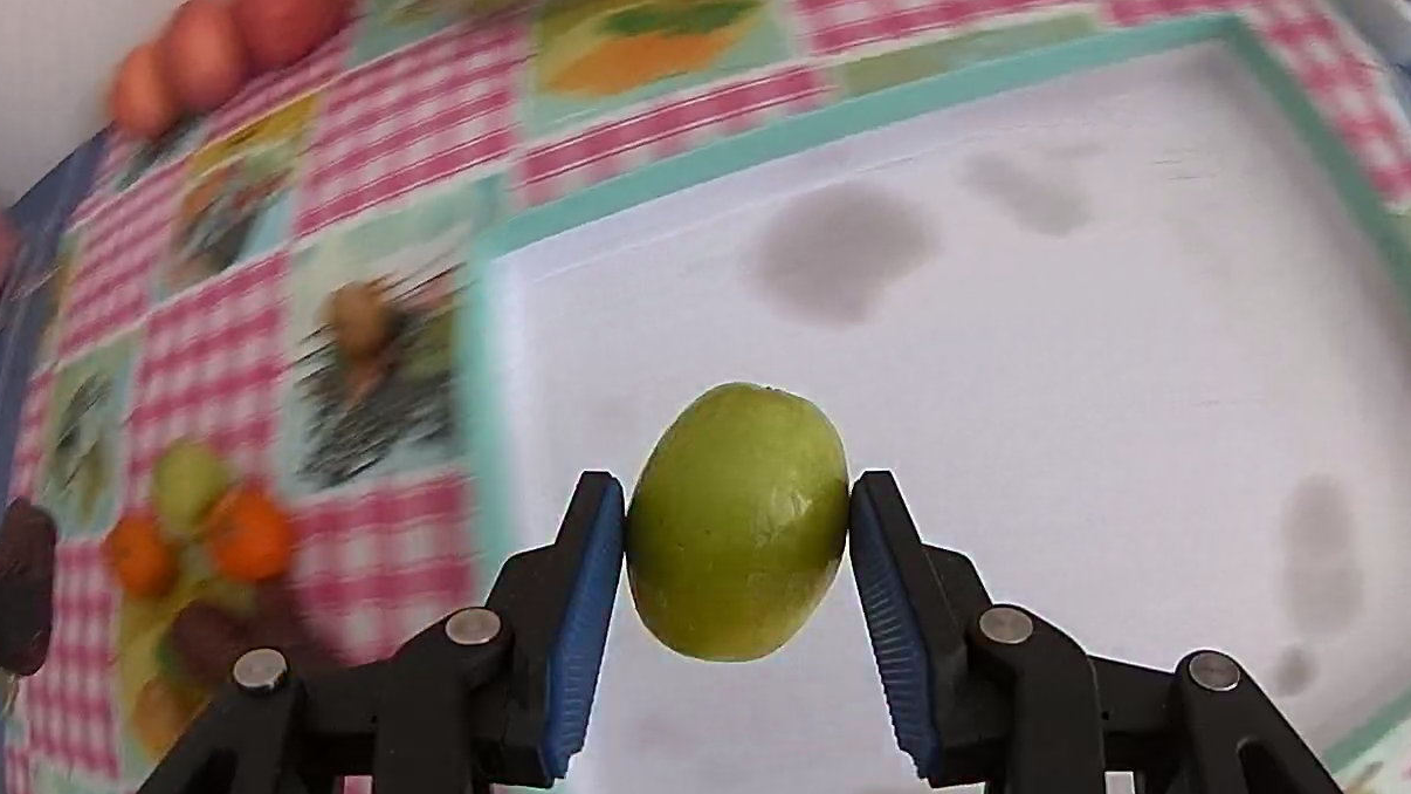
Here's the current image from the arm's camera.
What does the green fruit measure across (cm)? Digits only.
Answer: 3.5
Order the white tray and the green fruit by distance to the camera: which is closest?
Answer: green fruit
